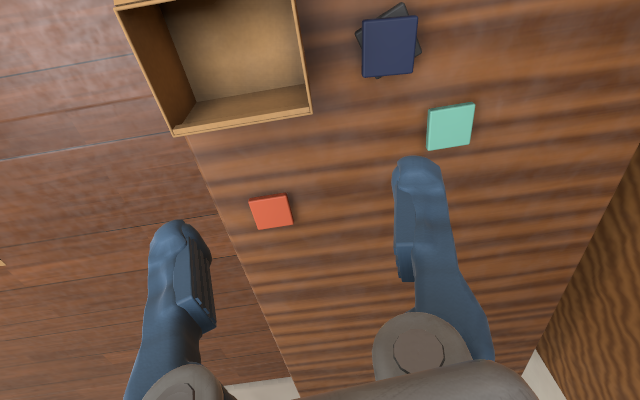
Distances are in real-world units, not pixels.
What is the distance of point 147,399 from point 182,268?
39 millimetres

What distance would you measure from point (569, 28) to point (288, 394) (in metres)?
2.628

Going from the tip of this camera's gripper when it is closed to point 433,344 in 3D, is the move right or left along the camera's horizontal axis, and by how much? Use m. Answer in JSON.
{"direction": "right", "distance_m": 0.031}

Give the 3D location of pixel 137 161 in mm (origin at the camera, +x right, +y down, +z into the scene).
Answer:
(-732, -154, 1291)

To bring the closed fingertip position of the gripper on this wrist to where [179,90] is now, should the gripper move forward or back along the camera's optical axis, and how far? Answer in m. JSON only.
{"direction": "forward", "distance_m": 0.244}

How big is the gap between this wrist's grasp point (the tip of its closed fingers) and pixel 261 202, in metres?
0.392

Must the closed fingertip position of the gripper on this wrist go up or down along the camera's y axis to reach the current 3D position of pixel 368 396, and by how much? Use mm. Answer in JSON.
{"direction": "down", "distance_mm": 23}

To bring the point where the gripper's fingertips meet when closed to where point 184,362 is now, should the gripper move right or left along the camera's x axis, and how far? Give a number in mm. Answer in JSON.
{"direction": "left", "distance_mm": 23}

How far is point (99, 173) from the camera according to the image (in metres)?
1.312

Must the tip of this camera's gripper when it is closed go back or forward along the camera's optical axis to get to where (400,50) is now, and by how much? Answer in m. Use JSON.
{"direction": "forward", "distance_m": 0.250}

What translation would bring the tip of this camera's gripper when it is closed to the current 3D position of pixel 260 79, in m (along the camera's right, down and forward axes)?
(-0.065, -0.155, 0.280)

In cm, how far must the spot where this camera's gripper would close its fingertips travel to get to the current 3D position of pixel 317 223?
43.5

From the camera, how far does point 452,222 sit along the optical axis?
0.575 metres

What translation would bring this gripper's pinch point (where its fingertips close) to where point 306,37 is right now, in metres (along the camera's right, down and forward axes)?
(-0.007, -0.196, 0.257)

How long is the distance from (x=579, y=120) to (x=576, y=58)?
0.098m

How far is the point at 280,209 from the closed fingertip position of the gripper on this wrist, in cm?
39.8

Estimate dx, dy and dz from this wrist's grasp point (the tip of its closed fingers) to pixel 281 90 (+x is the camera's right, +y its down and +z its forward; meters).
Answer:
(-0.039, -0.140, 0.278)

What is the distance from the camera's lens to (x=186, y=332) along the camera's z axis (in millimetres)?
87

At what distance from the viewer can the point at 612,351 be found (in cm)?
76.3

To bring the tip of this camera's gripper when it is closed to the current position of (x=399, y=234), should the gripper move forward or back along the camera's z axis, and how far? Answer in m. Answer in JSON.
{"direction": "back", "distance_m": 0.035}
